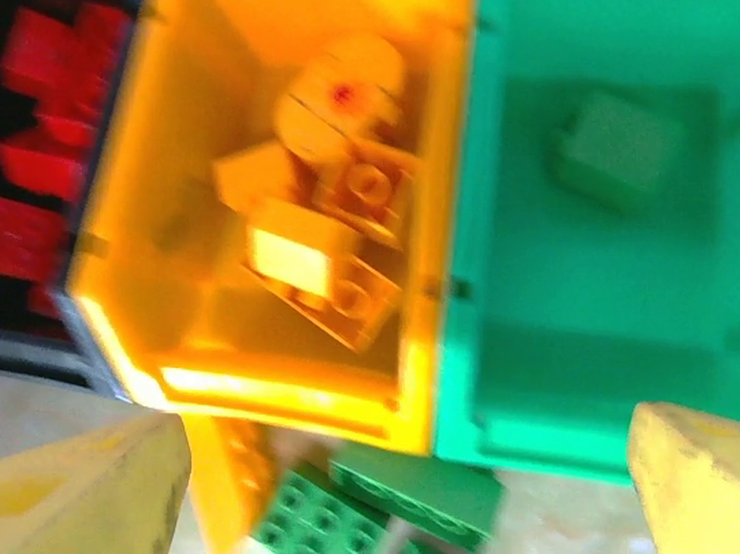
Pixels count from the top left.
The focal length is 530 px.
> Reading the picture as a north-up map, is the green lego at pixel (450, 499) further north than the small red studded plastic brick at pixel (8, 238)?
no
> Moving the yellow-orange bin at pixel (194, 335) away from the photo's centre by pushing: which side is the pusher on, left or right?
right
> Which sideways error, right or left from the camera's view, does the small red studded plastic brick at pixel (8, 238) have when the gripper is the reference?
left
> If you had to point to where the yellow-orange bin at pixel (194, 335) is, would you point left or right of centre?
left
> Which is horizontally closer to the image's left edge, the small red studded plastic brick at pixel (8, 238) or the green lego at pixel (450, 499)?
the small red studded plastic brick
